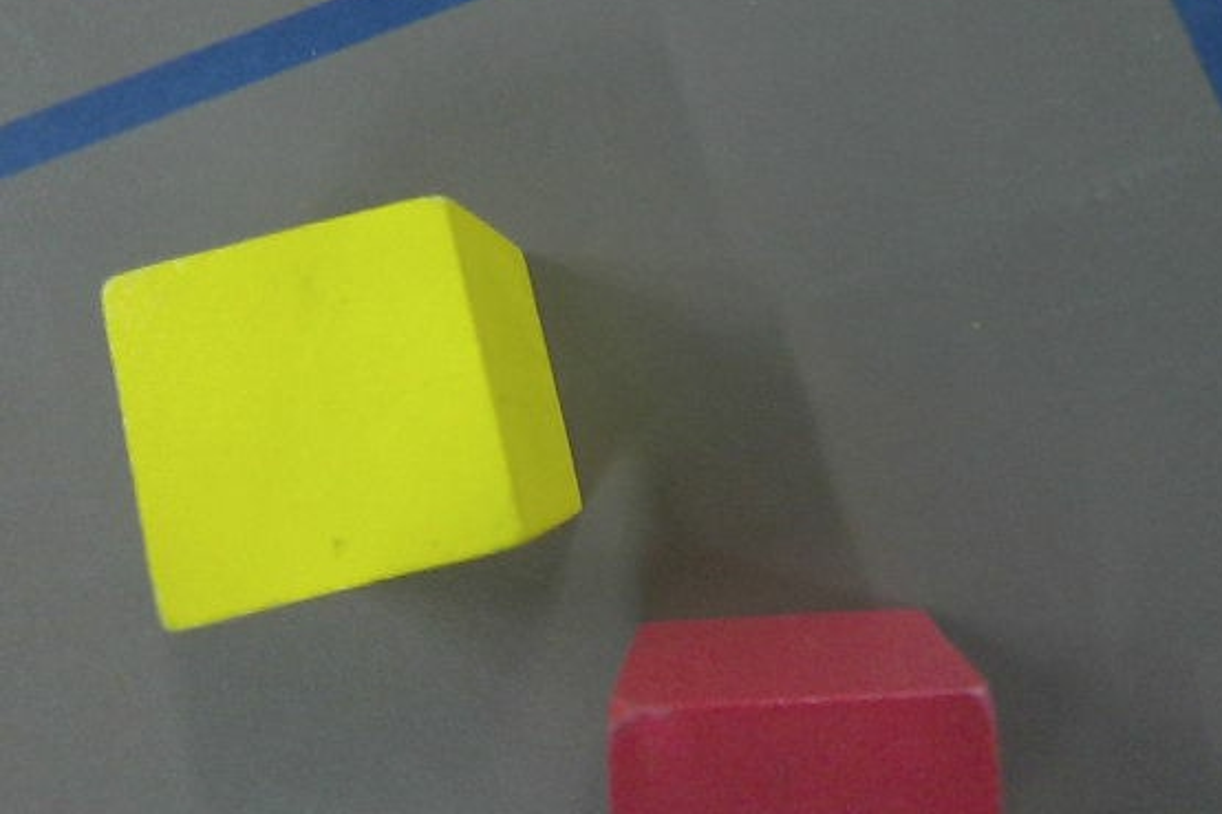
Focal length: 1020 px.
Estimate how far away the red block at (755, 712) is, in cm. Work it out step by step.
True span ≈ 5.0 cm
Endpoints: (612, 712), (993, 712)
Span in the image = 993 - 612 = 381 px
Distance from the camera = focal length · true span / span in the image = 1020 · 5.0 / 381 = 13.4 cm
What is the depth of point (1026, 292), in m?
0.19
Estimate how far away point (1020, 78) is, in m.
0.19
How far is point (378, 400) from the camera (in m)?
0.14
